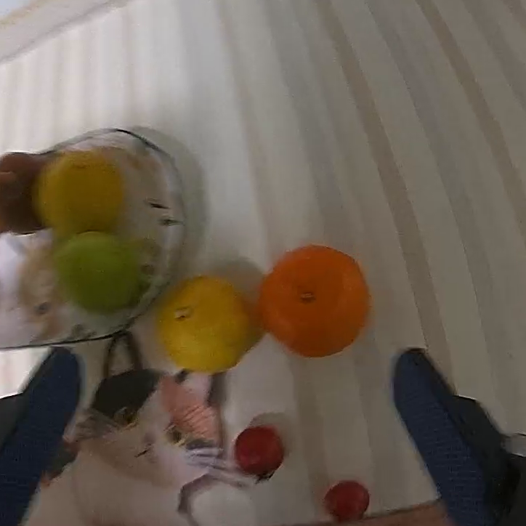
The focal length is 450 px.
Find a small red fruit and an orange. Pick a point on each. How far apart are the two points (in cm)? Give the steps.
Small red fruit: pixel (345, 500), depth ≈ 22.0 cm
Orange: pixel (312, 300), depth ≈ 23.2 cm
Difference across the image ≈ 12.1 cm
Depth difference = 23.2 - 22.0 = 1.2 cm
Total distance = sqrt(difference across the image^2 + depth difference^2) = sqrt(12.1^2 + 1.2^2) = 12.2 cm
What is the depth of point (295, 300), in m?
0.237
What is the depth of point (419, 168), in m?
0.280
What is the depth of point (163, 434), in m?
0.281
